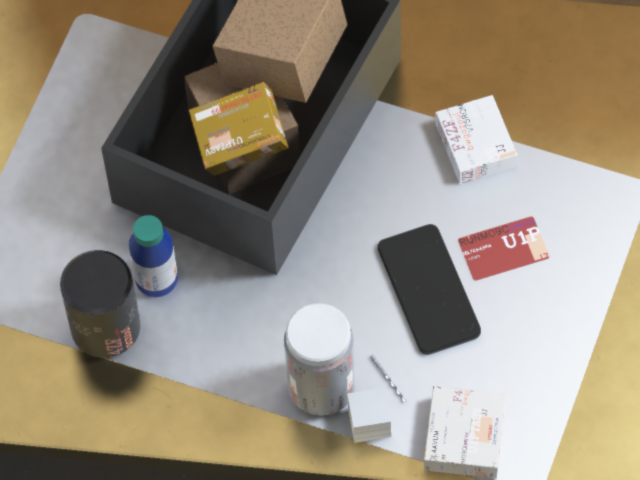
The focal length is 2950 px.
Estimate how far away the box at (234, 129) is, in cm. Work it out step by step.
Physical size ≈ 8.9 cm
Endpoints: (198, 143), (278, 114)
Size in pixels = √((278 - 198)² + (143 - 114)²) = 85 px
Distance = focal length × physical size / size in pixels = 2950 × 8.9 / 85 = 308.9 cm
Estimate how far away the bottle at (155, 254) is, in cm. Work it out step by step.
Physical size ≈ 4.5 cm
Endpoints: (131, 259), (173, 252)
Size in pixels = √((173 - 131)² + (259 - 252)²) = 43 px
Distance = focal length × physical size / size in pixels = 2950 × 4.5 / 43 = 308.7 cm
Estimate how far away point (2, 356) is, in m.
3.09
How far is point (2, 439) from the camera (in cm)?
304.6
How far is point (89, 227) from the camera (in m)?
3.16
